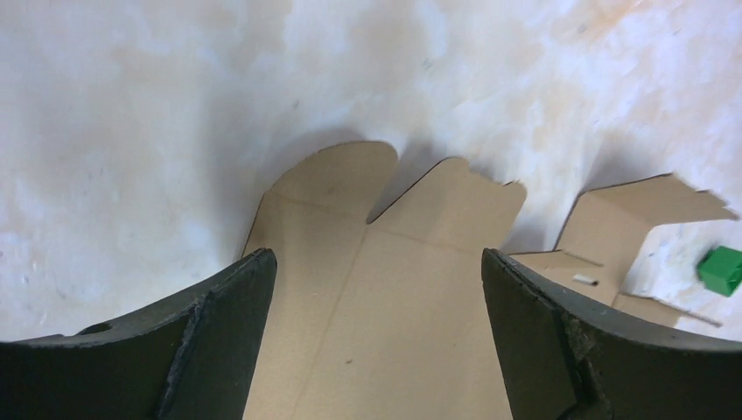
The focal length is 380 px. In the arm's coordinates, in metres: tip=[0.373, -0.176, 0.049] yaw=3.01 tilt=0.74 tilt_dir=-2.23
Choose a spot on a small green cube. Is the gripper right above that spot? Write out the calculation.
Small green cube: at (719, 266)
Where the gripper would land: (347, 235)
Offset right in the image ≈ 0.346 m
Offset up in the image ≈ -0.073 m
Image right, in the arm's axes = (cos(yaw), sin(yaw)) = (cos(3.01), sin(3.01)) = (-0.991, 0.131)
Image up, in the arm's axes = (-sin(yaw), cos(yaw)) = (-0.131, -0.991)
Move = offset right × image right + offset up × image up = 0.346 × (-0.991, 0.131) + (-0.073) × (-0.131, -0.991) = (-0.333, 0.118) m
New position = tip + move = (0.373, -0.176) + (-0.333, 0.118) = (0.040, -0.058) m
Distance to move = √((-0.333)² + 0.118²) = 0.353 m
Lined up (within 0.02 m)? 0.353 ≥ 0.02, so no
